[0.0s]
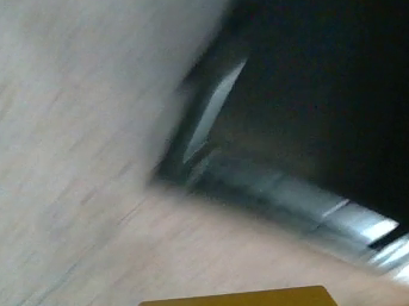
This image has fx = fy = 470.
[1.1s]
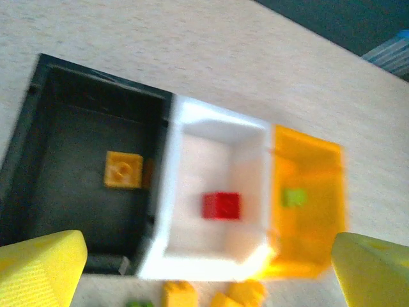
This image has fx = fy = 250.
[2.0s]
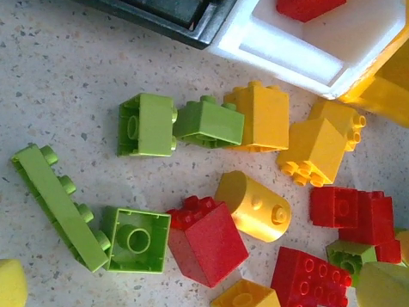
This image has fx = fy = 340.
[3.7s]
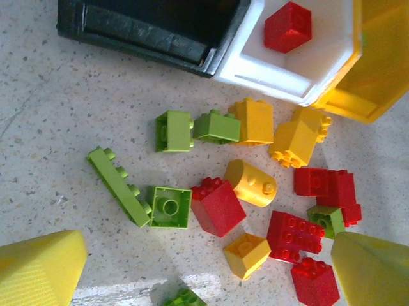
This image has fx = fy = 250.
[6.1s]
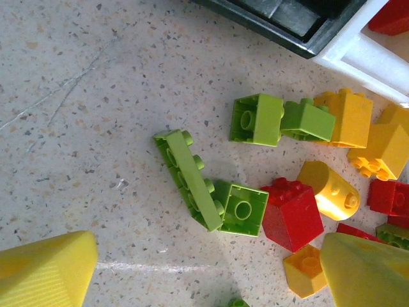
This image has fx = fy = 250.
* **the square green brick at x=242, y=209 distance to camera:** 170 mm.
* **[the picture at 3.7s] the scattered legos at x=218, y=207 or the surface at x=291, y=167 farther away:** The surface at x=291, y=167.
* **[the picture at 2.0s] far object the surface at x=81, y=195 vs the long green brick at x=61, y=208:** The surface at x=81, y=195.
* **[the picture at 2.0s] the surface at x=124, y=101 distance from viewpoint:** 188 mm.
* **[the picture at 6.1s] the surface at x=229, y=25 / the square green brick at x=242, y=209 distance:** 131 mm.
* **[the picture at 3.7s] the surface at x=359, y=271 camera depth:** 78 mm.
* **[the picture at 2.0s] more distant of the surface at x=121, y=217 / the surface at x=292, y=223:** The surface at x=292, y=223.
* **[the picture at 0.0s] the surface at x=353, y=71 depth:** 245 mm.
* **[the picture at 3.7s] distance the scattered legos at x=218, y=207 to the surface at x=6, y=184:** 153 mm.
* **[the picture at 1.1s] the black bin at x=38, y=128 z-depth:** 214 mm.
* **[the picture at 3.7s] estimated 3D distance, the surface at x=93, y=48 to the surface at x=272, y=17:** 189 mm.
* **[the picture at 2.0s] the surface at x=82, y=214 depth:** 151 mm.
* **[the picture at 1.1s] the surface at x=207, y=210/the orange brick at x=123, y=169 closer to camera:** The orange brick at x=123, y=169.
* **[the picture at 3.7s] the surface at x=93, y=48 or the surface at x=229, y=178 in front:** The surface at x=93, y=48.
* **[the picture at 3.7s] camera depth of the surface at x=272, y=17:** 269 mm.
